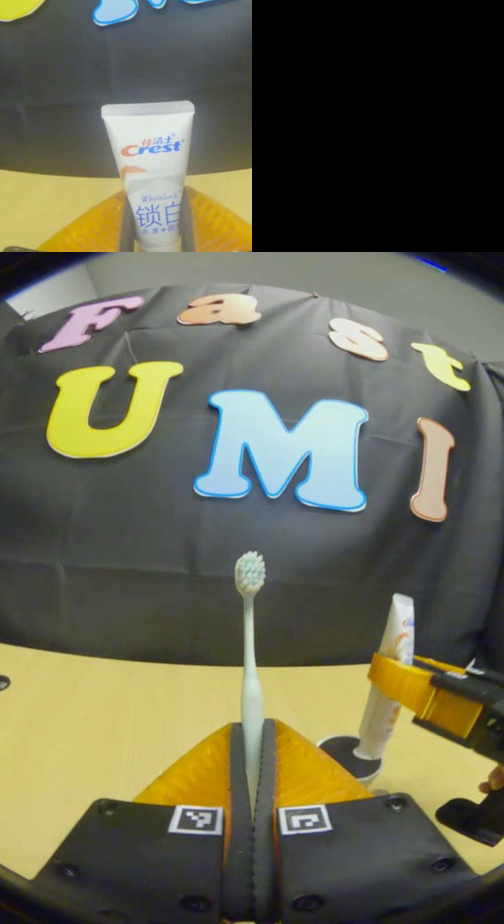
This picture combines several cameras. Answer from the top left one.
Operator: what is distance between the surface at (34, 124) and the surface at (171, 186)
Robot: Approximately 594 mm
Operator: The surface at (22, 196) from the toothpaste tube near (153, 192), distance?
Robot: Approximately 446 mm
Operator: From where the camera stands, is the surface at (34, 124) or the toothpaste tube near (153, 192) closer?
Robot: The toothpaste tube near (153, 192)
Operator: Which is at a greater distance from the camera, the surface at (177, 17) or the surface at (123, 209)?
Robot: The surface at (177, 17)
